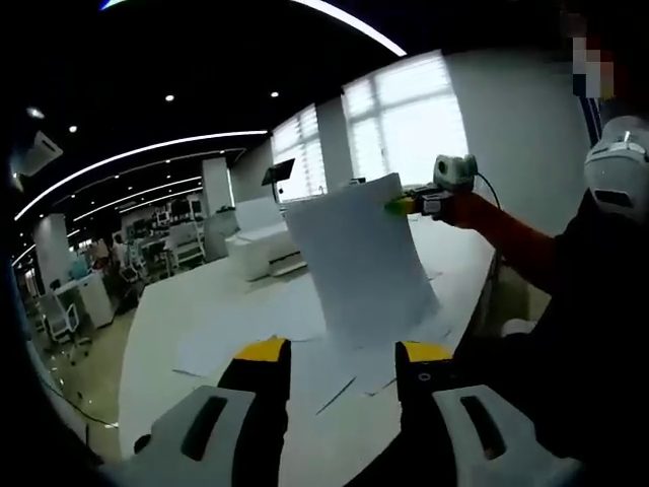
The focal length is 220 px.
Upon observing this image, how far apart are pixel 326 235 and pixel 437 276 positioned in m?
0.345

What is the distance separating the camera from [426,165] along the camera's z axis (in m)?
2.382

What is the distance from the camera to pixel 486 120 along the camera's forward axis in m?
1.648

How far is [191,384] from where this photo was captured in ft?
0.793

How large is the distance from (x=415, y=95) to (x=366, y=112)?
813 mm

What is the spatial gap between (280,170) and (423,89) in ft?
7.531

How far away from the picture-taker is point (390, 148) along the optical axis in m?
2.650

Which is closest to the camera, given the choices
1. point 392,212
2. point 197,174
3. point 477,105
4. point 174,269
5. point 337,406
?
point 337,406

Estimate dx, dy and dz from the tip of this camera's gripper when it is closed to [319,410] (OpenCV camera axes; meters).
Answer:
(-0.024, 0.168, 0.090)

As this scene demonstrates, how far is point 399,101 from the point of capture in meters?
2.319

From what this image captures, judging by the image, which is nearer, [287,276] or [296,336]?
[296,336]

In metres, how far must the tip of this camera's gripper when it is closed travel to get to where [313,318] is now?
0.342

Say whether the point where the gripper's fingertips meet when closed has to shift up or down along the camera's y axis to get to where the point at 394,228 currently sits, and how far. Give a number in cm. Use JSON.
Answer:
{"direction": "up", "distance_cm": 7.7}

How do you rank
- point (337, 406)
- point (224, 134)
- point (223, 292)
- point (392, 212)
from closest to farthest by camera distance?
point (337, 406) → point (392, 212) → point (223, 292) → point (224, 134)

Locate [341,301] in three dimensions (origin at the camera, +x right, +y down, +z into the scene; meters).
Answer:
(0.002, 0.110, 0.388)

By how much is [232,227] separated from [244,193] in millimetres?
4938

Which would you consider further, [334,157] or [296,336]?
[334,157]

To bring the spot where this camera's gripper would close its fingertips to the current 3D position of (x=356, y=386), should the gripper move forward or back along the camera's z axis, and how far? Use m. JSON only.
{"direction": "forward", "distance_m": 0.127}

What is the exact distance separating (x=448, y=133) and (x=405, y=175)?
0.827 metres

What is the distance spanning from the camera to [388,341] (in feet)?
1.093

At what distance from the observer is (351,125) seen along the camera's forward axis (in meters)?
2.974

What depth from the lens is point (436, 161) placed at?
0.365 m

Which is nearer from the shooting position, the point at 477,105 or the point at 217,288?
the point at 217,288

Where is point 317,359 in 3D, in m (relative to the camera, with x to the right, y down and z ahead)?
(-0.037, 0.193, 0.314)

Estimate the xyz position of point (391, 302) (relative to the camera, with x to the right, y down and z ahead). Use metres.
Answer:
(0.099, 0.114, 0.387)

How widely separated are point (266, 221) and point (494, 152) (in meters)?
2.335

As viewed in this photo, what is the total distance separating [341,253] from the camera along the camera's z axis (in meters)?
0.374
